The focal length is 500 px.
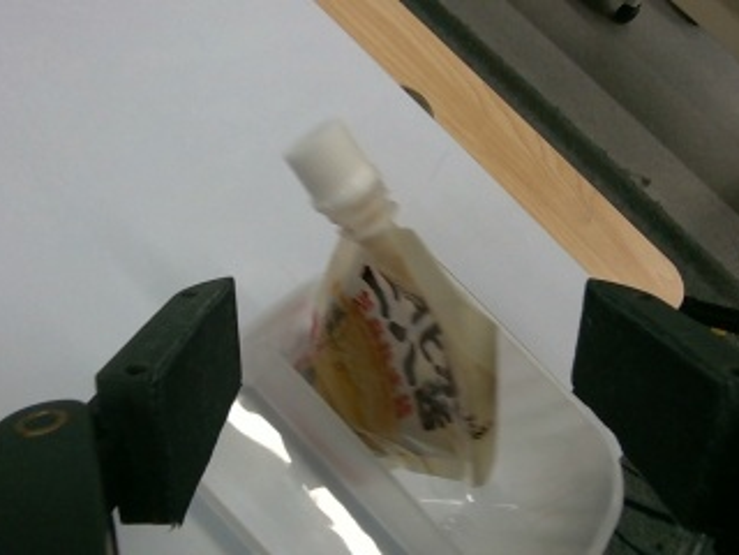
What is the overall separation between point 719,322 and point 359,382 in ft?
3.996

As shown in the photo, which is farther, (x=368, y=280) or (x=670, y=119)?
(x=670, y=119)

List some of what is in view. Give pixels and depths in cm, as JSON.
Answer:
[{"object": "pouch", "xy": [407, 357], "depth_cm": 16.4}]

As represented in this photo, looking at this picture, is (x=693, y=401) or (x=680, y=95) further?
(x=680, y=95)

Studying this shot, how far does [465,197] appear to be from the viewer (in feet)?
1.092

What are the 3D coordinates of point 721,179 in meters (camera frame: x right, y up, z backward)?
(1.012, 0.282, -1.442)

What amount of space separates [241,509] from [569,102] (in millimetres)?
1428

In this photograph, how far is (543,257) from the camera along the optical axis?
13.15 inches

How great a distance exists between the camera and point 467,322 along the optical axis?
11.3 cm

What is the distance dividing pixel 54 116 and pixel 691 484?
1.047ft

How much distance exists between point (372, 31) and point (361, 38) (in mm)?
14

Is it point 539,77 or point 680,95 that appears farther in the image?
point 680,95

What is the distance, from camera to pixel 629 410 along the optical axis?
84 millimetres

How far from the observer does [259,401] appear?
0.247 metres

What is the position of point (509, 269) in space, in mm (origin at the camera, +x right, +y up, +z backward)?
(89, 5, -323)

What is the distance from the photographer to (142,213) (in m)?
0.265

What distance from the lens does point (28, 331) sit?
0.750 ft

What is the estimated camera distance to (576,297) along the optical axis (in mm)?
331
